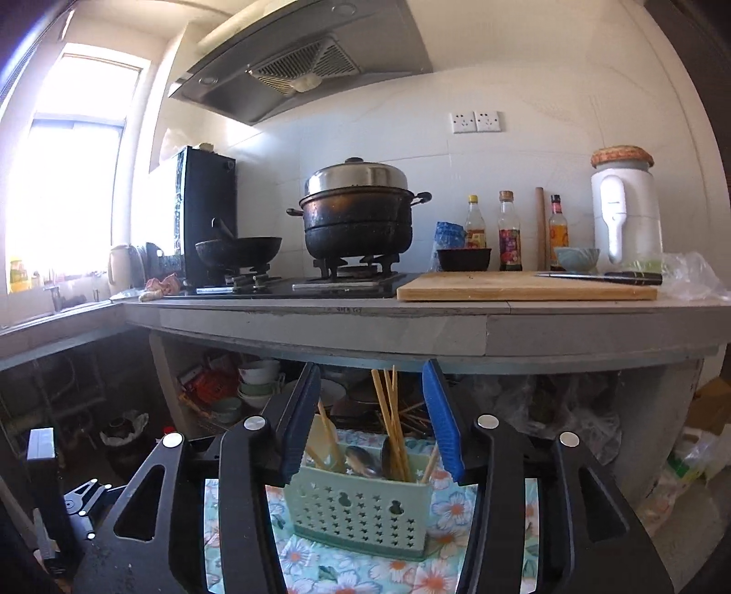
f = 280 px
Input: Which object has the greater depth, point x=578, y=285 or point x=540, y=91? Answer in a sentence.
Output: Point x=540, y=91, it's more distant.
Input: Can you estimate how far point x=351, y=284 is from point x=578, y=285? Use inches. Tell me briefly.
Output: Estimated: 16.8 inches.
Input: Point x=351, y=284 or point x=537, y=352, farther from camera? Tell me briefly.
Output: Point x=351, y=284, I'd say.
Input: I want the depth gap: how far behind point x=391, y=315 is point x=233, y=385? Use inches. Tell me briefly.
Output: Something like 21.0 inches.
Input: I'm wondering how far point x=233, y=385 is from point x=589, y=368. Use inches. Tell me briefly.
Output: Somewhere around 41.8 inches.
Input: Distance of point x=589, y=368 from the lens? Use inches. Answer in a sentence.
Output: It's 13.2 inches away.
